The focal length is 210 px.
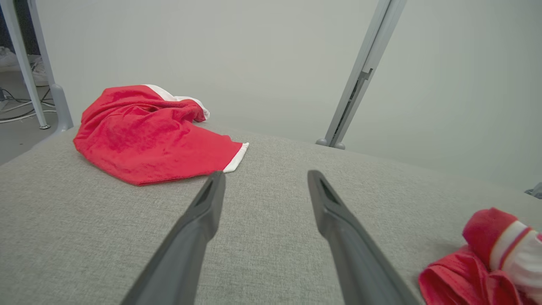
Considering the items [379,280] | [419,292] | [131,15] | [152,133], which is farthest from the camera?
[131,15]

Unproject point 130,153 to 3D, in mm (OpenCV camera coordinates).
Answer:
(-172, -11, 250)

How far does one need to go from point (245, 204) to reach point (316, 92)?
0.578m

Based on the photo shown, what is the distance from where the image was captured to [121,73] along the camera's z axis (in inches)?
26.91

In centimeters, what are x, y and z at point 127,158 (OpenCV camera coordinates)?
(-17.0, -0.5, 24.2)

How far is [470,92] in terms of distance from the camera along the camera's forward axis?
0.671 meters

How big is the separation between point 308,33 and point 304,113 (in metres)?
0.247

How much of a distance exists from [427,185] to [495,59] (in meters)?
0.614

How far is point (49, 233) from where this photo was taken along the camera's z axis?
0.166 m

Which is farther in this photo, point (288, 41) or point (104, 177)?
point (288, 41)

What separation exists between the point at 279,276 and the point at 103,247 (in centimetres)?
14.8

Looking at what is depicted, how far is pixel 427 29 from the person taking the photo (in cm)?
58.2

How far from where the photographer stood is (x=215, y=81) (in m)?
0.691

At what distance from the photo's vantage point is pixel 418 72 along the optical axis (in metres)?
0.648

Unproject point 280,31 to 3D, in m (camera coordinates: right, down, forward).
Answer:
(0.030, -0.390, 0.608)

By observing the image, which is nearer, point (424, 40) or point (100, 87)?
point (424, 40)

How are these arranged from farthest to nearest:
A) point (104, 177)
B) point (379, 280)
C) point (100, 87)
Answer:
point (100, 87)
point (104, 177)
point (379, 280)

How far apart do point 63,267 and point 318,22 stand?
2.366ft

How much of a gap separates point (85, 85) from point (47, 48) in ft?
0.505

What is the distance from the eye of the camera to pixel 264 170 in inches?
11.74

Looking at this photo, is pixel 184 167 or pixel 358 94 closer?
pixel 184 167

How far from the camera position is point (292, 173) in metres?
0.304

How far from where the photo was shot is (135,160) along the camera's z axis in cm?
23.9
